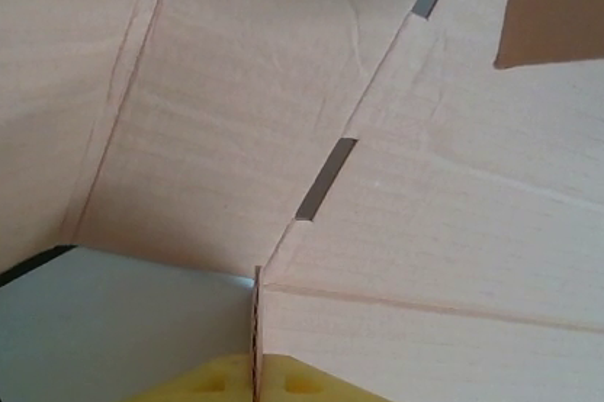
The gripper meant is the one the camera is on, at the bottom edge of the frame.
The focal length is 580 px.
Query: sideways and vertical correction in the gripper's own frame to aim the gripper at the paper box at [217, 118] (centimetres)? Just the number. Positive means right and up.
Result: -0.7, 3.1
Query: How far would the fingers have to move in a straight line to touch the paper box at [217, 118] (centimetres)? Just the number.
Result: 5.2
